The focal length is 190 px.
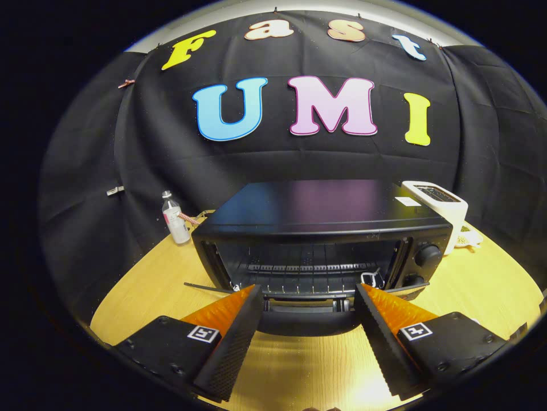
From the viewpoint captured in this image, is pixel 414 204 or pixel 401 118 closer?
pixel 414 204

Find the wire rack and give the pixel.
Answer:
(306, 268)

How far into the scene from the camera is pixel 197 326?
2.83 inches

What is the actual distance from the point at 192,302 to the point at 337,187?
15.66 inches

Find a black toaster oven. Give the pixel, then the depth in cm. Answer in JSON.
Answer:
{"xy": [323, 214], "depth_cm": 22.3}

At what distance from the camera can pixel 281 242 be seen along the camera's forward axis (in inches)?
7.54

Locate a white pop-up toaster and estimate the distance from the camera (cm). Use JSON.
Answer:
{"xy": [437, 202], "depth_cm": 28.2}

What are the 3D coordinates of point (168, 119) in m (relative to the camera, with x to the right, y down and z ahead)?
(-0.517, -0.457, 0.685)

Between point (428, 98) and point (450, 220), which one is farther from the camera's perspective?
point (428, 98)

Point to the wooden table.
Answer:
[466,285]

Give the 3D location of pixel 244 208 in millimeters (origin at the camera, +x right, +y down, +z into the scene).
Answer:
(-44, 4, 273)

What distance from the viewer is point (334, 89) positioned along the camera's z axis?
591mm

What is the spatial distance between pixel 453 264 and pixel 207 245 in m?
0.518

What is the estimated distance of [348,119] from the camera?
632mm

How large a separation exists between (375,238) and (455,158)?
3.266ft

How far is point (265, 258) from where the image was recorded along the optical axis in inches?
14.03

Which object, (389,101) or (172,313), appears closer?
(172,313)

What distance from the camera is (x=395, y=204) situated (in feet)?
0.742

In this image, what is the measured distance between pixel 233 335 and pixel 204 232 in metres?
0.156

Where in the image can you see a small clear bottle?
[175, 220]

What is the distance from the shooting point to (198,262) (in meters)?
0.458

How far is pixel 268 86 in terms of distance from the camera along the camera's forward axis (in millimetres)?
618
